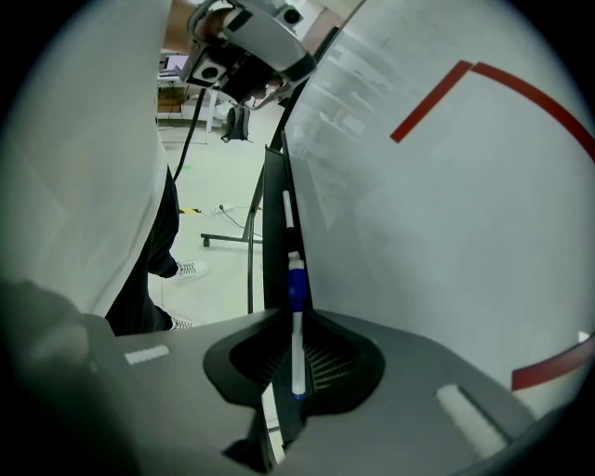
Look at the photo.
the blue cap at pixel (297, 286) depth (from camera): 11 cm
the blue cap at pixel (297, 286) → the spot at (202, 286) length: 85 cm
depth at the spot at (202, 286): 70 cm
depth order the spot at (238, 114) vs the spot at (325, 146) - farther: the spot at (238, 114)
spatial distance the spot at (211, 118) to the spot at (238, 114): 33 cm
